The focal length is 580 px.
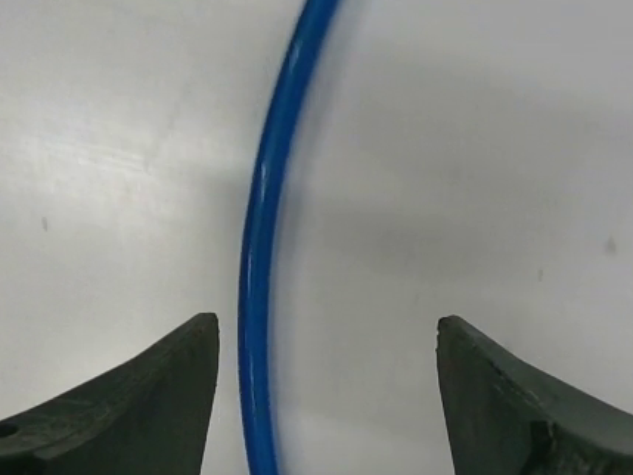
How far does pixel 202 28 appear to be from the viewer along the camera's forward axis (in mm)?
215

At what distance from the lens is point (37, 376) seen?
8.97 inches

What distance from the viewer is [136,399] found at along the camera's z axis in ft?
0.29

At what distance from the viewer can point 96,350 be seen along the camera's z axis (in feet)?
0.75

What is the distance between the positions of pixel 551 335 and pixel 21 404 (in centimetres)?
21.9

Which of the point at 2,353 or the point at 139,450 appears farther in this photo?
the point at 2,353

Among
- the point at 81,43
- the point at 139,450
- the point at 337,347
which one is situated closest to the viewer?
the point at 139,450

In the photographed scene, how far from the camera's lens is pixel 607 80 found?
0.23m

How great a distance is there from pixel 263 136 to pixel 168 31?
0.05m

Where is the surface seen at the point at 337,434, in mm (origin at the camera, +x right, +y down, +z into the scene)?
(9, 83, 240)

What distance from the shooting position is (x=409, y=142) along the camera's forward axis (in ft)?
0.74

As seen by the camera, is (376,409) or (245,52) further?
(376,409)

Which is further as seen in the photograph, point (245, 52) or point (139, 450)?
point (245, 52)

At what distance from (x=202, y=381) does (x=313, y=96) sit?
0.416 feet

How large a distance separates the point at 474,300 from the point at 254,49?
0.13 m

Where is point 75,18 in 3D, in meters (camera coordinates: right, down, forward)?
(-0.087, -0.079, 0.211)

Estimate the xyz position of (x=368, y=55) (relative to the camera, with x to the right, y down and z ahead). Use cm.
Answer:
(2.0, -6.9, 22.0)

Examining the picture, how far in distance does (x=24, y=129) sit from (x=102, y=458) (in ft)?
0.57

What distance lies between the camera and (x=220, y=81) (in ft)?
0.71

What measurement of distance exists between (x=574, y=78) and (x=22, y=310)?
9.22 inches

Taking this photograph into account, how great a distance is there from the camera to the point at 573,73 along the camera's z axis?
227 mm

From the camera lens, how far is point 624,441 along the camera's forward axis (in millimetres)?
68

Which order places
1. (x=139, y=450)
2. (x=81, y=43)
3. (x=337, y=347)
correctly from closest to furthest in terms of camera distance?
(x=139, y=450)
(x=81, y=43)
(x=337, y=347)
